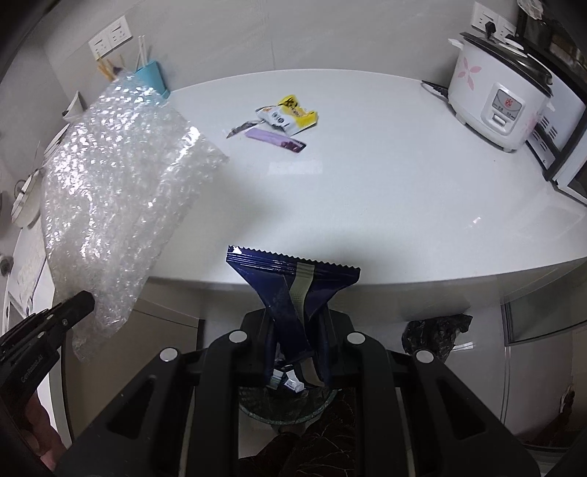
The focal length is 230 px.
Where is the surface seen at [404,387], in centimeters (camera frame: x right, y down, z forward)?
(3.7, 5.2, 6.0)

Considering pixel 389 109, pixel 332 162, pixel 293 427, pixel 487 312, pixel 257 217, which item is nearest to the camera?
pixel 257 217

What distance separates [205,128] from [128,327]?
1.878 feet

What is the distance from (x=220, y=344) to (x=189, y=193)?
3.45 inches

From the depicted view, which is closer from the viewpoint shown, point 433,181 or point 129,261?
point 129,261

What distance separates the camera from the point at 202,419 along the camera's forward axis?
0.127 ft

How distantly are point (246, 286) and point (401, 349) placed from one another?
3.203ft

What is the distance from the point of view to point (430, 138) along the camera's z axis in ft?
1.065

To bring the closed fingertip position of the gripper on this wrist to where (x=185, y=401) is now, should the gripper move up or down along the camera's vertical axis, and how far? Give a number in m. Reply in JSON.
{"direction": "down", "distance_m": 0.017}

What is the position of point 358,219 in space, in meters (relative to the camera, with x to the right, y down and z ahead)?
(0.070, -0.022, 0.257)

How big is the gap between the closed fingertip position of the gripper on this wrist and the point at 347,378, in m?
0.068

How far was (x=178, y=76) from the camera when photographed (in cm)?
45.3

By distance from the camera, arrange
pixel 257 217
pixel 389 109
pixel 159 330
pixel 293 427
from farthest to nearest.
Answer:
pixel 293 427 → pixel 159 330 → pixel 389 109 → pixel 257 217

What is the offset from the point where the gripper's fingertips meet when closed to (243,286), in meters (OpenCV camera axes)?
(-0.061, 0.014, 0.106)

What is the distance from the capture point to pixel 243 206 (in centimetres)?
27.5

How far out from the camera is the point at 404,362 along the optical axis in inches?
2.61

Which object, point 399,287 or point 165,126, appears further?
point 399,287

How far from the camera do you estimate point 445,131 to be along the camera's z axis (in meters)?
0.339

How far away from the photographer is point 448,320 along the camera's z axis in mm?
799

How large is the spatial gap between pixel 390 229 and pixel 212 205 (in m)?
0.225

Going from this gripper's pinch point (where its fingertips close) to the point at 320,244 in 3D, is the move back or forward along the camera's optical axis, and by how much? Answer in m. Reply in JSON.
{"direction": "forward", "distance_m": 0.116}

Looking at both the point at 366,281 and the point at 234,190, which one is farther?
the point at 234,190

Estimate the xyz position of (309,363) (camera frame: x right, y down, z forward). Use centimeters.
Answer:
(0.5, 5.7, 9.3)

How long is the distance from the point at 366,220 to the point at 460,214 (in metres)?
0.144

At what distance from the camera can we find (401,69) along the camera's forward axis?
17.00 inches

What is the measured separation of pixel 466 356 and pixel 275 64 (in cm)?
147.0

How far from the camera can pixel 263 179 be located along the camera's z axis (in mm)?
292
